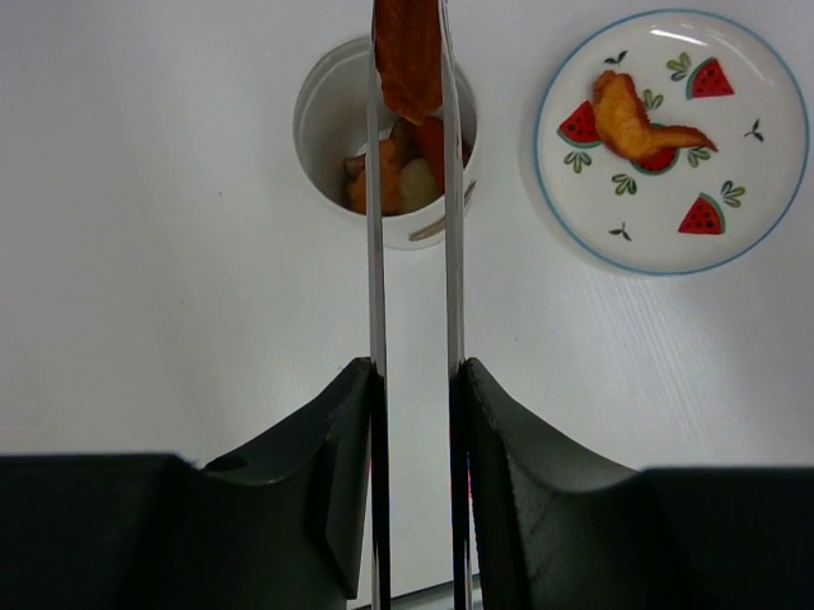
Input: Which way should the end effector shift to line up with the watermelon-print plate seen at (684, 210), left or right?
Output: For the watermelon-print plate seen at (684, 210), it's right.
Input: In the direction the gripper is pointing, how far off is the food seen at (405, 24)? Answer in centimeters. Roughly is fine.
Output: 12 cm in the pointing direction.
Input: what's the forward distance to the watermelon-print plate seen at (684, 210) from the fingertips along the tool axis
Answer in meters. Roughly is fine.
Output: 0.23 m forward.
